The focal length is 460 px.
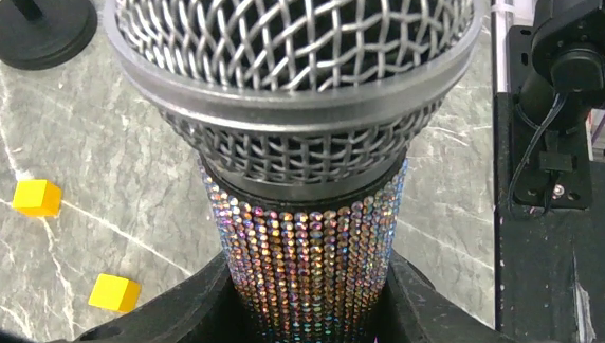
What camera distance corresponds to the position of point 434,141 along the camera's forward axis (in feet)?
1.398

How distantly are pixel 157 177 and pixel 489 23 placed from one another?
37.6cm

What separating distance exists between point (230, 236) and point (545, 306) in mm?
351

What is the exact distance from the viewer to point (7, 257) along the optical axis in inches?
16.03

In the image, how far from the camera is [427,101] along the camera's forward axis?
0.060 m

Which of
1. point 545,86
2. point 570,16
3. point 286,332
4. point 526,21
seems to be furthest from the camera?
point 526,21

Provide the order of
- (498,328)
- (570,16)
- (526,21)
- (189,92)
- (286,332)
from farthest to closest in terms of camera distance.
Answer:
(526,21), (498,328), (570,16), (286,332), (189,92)

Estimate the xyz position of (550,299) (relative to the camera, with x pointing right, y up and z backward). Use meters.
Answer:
(0.203, -0.104, -0.352)

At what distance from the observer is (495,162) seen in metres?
0.414

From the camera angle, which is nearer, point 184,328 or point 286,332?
point 184,328

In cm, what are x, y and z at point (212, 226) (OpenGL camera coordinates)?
(-7.8, -4.8, -40.6)

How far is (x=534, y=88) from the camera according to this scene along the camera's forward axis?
0.387m

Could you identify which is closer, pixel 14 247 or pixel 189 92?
pixel 189 92

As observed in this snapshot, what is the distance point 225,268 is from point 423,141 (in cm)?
34.3

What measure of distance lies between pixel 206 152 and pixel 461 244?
0.354 meters

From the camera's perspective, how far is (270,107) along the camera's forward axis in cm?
5.5

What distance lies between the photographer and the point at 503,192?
1.298ft

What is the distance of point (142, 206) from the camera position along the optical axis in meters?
0.418

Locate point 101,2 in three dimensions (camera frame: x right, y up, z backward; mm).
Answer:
(-221, 185, -531)

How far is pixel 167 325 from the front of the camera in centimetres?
8.1

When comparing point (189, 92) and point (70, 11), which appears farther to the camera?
point (70, 11)

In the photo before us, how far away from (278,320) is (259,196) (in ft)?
0.124

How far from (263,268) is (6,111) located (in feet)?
1.598
